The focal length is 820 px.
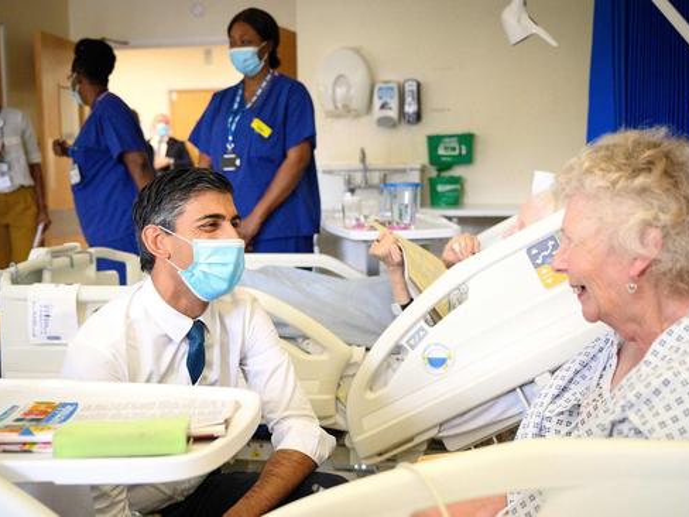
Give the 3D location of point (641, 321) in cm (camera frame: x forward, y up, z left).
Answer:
(118, -9, -43)

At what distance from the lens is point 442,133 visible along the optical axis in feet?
16.5

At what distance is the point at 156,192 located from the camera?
5.58 ft

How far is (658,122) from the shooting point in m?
3.35

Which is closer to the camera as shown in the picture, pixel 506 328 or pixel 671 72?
pixel 506 328

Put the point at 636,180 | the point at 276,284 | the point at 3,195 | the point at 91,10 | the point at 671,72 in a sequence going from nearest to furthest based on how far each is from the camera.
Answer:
the point at 636,180 → the point at 276,284 → the point at 671,72 → the point at 3,195 → the point at 91,10

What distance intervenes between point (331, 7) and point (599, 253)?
13.8 feet

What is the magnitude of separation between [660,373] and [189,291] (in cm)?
95

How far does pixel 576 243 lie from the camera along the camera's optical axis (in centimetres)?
121

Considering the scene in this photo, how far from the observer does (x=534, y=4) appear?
485 centimetres

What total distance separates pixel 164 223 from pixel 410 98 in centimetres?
350

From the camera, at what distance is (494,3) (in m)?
4.91

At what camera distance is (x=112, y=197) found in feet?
11.6

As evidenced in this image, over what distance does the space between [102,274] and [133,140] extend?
0.90m

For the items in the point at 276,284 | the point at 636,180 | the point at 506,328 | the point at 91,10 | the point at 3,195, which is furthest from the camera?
the point at 91,10

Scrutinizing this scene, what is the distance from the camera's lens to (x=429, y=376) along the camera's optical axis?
6.76 feet

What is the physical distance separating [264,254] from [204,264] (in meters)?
1.25

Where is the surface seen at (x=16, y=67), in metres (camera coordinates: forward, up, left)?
(5.50, 1.27, 2.18)

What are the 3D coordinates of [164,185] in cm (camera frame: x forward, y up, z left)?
(169, 15, 37)

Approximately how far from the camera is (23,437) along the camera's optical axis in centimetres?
106

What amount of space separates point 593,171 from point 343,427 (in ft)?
4.10
